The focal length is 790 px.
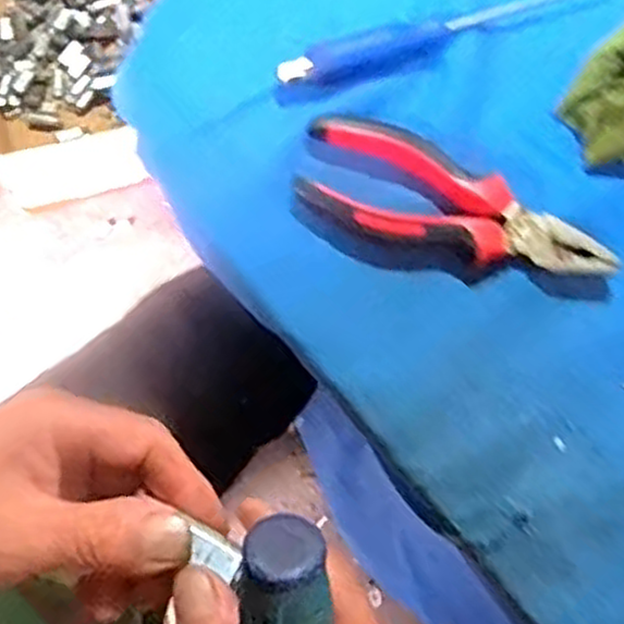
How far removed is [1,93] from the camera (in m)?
1.02

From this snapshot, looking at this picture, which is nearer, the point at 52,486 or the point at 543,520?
the point at 52,486

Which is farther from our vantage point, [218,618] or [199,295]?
[199,295]

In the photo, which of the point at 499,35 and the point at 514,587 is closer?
the point at 514,587

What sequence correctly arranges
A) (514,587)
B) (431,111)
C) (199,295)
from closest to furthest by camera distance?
1. (514,587)
2. (431,111)
3. (199,295)

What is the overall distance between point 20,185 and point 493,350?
0.68m

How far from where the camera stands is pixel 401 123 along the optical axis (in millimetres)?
411

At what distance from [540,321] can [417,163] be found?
0.10 m

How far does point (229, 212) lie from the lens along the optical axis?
0.40 metres

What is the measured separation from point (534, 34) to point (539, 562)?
0.886ft

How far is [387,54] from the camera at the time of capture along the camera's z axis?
413 millimetres

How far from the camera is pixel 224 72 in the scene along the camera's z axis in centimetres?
40.8

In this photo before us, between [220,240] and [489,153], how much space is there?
0.15 m

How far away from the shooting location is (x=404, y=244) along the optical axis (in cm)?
39.0

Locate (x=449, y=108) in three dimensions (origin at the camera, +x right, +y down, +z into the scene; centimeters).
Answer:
(7.2, -10.7, 42.0)

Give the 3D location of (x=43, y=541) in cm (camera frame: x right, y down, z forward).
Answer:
(-9.3, 7.9, 26.9)

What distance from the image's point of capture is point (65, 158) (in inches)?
34.88

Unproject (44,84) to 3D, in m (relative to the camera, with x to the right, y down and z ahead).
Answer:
(-0.363, -0.309, 1.043)

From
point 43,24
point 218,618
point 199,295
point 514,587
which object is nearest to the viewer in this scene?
point 218,618

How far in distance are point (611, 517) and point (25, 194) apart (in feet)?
2.49

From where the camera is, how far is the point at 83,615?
47.8 centimetres

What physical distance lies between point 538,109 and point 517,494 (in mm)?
201

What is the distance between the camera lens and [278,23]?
0.42m
